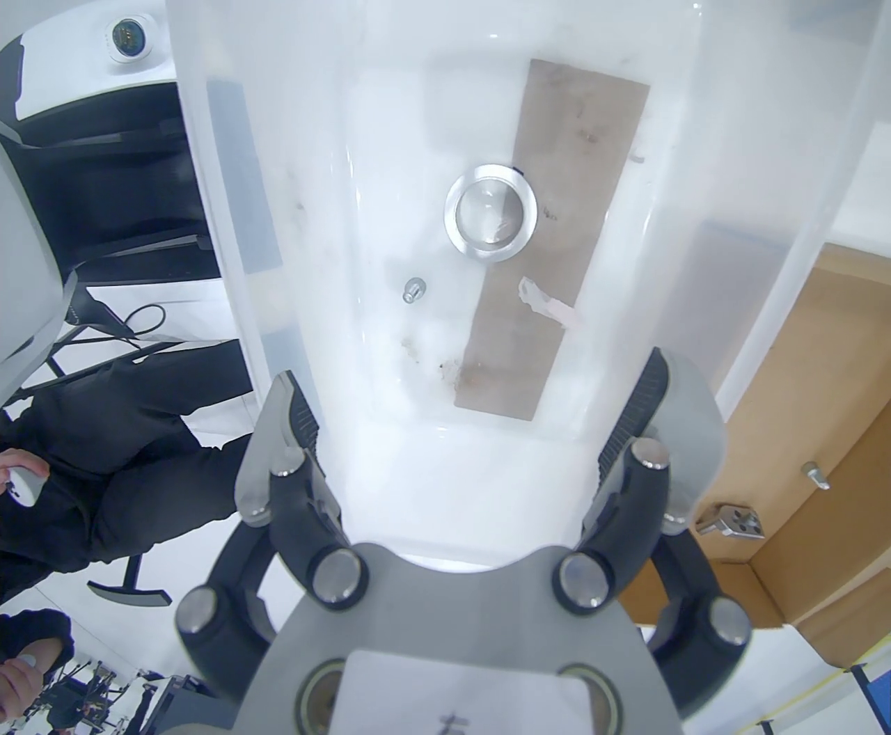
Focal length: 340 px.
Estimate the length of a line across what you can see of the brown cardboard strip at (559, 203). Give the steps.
Real size ≈ 21.1 cm
Edges: (511, 416), (590, 72)
Size in pixels = √((590 − 511)² + (416 − 72)²) = 353 px
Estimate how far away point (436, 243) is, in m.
0.200
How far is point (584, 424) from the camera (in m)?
0.257
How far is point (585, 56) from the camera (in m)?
0.153
